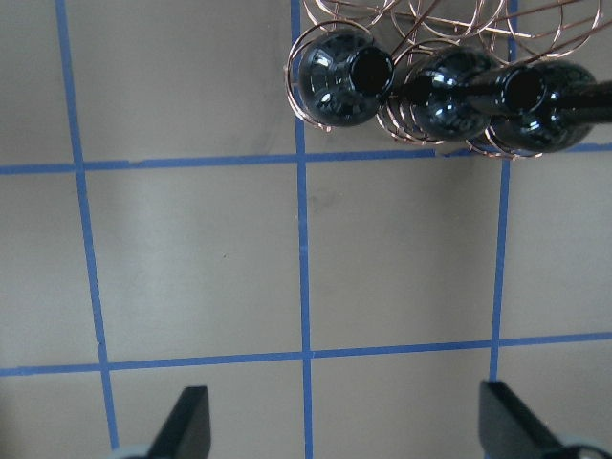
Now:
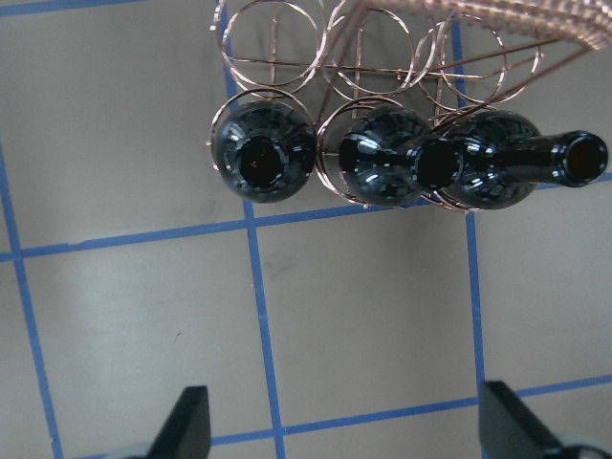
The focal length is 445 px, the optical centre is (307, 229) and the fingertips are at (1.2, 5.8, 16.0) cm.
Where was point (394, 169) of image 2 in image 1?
[468, 100]
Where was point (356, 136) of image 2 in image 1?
[429, 72]
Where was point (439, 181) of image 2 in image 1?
[524, 104]
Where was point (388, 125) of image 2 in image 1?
[462, 62]
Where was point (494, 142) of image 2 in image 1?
[557, 88]
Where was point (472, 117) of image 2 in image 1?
[534, 65]
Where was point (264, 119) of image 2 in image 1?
[348, 44]
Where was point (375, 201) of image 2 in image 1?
[436, 134]
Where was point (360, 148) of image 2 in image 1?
[435, 83]
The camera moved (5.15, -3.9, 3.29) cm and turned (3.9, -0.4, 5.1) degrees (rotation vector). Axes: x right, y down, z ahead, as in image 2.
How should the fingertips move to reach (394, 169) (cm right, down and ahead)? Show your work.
In image 1: (468, 100)
Lens distortion: small
Without the rotation = (468, 100) rotated by (-3.9, 0.4, -5.1) degrees = (458, 118)
Shift in x = 458 - 394 = 64 px
Pixels from centre = 458 - 307 = 151 px
Depth = (focal length × move right - pixels from centre × move ahead) / shift = (445 × 5.15 - 151 × 3.29) / 64 = (2291.75 - 496.79) / 64 = 1794.96 / 64 = 28.0 cm
Right of the camera = (x - centre x) × depth / focal length = (394 - 307) × 28.0 / 445 = 5.5 cm
Down from the camera = (y - centre y) × depth / focal length = (169 - 229) × 28.0 / 445 = -3.8 cm
Offset = (right, down, depth) - fingertips = (5.5, -3.8, 28.0) - (1.2, 5.8, 16.0) = (4.3, -9.6, 12.0) cm
Is that point where the fingertips would close? no
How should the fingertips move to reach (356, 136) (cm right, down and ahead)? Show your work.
In image 1: (429, 72)
Lens distortion: small
Without the rotation = (429, 72) rotated by (-3.9, 0.4, -5.1) degrees = (417, 95)
Shift in x = 417 - 356 = 61 px
Pixels from centre = 417 - 307 = 110 px
Depth = (focal length × move right - pixels from centre × move ahead) / shift = (445 × 5.15 - 110 × 3.29) / 61 = (2291.75 - 361.9) / 61 = 1929.85 / 61 = 31.6 cm
Right of the camera = (x - centre x) × depth / focal length = (356 - 307) × 31.6 / 445 = 3.5 cm
Down from the camera = (y - centre y) × depth / focal length = (136 - 229) × 31.6 / 445 = -6.6 cm
Offset = (right, down, depth) - fingertips = (3.5, -6.6, 31.6) - (1.2, 5.8, 16.0) = (2.3, -12.4, 15.6) cm
Is that point where the fingertips would close? no
